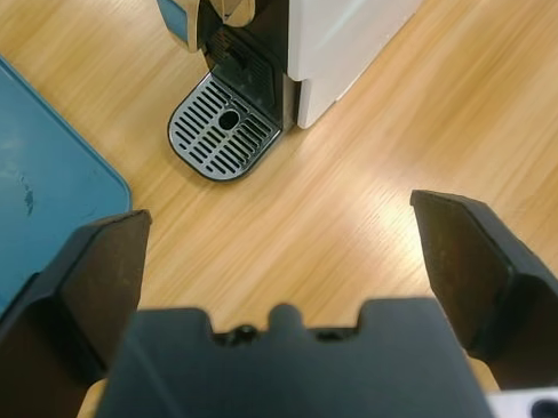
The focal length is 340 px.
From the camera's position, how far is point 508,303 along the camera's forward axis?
0.244 feet

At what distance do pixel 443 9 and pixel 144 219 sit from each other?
0.37 m

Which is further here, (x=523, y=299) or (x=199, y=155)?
(x=199, y=155)

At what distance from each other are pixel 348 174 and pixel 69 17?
1.033 ft

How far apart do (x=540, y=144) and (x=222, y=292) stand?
33.1 cm

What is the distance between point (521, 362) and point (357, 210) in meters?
0.25

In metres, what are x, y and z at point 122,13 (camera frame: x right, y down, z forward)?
(-0.154, -0.192, 0.348)

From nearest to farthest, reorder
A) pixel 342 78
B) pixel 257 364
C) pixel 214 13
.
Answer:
1. pixel 257 364
2. pixel 214 13
3. pixel 342 78

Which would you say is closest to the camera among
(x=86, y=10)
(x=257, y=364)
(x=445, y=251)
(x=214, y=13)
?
(x=257, y=364)

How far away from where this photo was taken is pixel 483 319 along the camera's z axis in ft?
0.26

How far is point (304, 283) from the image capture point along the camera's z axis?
0.30m

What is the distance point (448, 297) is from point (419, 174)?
0.812 feet

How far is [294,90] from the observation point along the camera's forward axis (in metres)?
0.25

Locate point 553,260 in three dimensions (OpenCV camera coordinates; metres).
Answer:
(0.254, 0.048, 0.309)

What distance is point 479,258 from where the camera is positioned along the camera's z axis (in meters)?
0.08

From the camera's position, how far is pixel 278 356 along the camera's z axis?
0.158 feet

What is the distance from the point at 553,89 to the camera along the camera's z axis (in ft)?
1.11

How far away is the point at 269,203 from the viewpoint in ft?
1.04

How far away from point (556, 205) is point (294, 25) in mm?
304

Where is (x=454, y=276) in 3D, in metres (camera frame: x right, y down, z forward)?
(0.049, 0.019, 0.094)

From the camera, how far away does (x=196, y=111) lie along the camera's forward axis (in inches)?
11.98

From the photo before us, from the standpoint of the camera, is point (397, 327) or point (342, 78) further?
point (342, 78)
